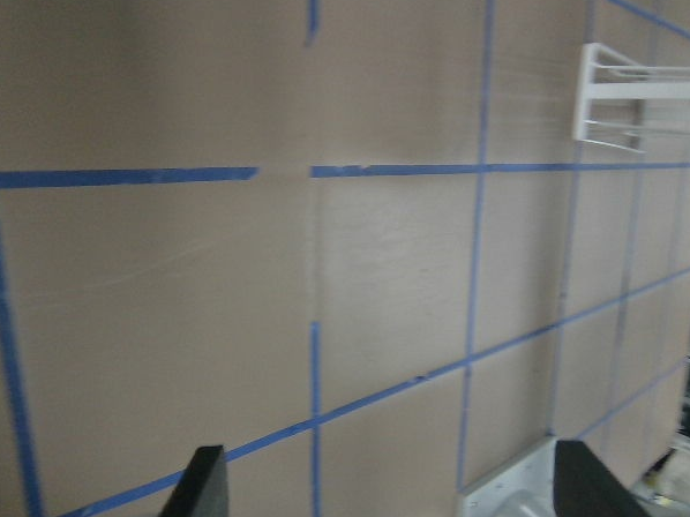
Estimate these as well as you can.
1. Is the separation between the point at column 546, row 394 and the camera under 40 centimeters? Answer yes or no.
No.
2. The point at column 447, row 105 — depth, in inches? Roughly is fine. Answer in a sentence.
Seen from the camera, the point at column 447, row 105 lies at a depth of 22 inches.
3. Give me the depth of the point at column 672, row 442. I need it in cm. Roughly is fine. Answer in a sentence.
Along the camera's viewing axis, the point at column 672, row 442 is 138 centimeters out.
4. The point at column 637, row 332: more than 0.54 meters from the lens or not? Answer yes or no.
Yes.
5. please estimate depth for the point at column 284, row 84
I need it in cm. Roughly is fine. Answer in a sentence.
Seen from the camera, the point at column 284, row 84 lies at a depth of 42 centimeters.
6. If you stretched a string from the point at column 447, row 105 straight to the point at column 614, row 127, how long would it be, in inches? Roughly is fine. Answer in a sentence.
The 3D distance between the point at column 447, row 105 and the point at column 614, row 127 comes to 16 inches.
